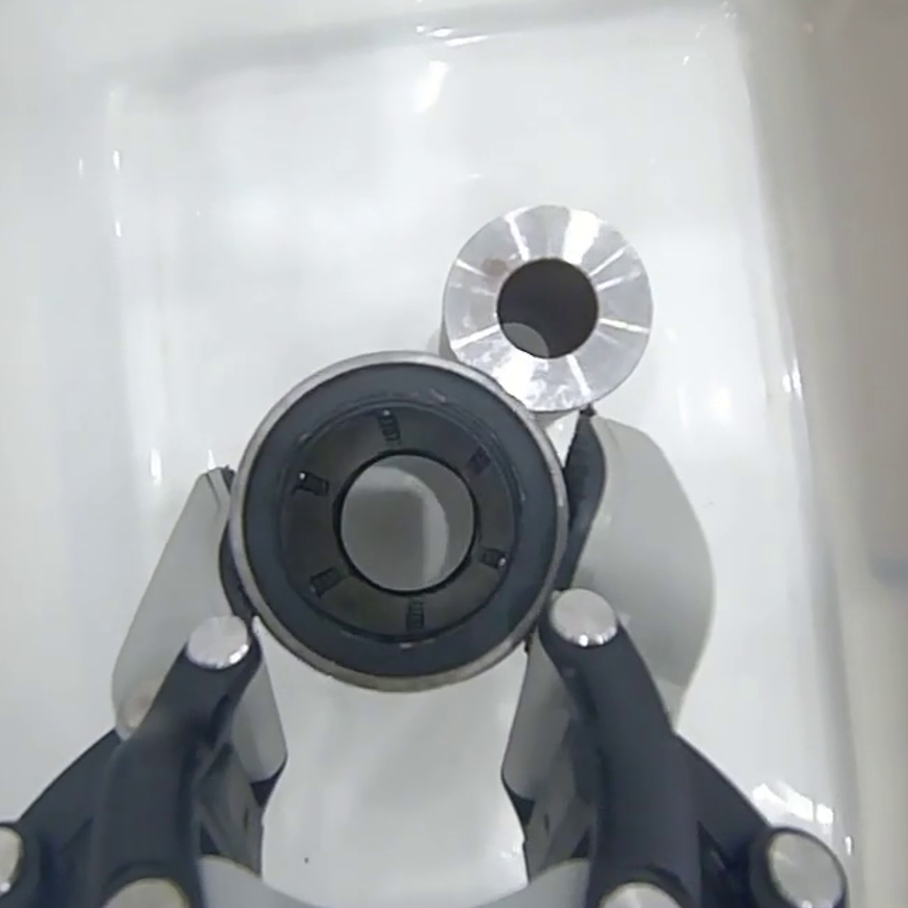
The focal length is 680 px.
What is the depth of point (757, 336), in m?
0.170
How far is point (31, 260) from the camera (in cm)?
16.8
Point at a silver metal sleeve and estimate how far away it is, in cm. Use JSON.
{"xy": [550, 319], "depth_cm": 12.5}
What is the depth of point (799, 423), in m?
0.168
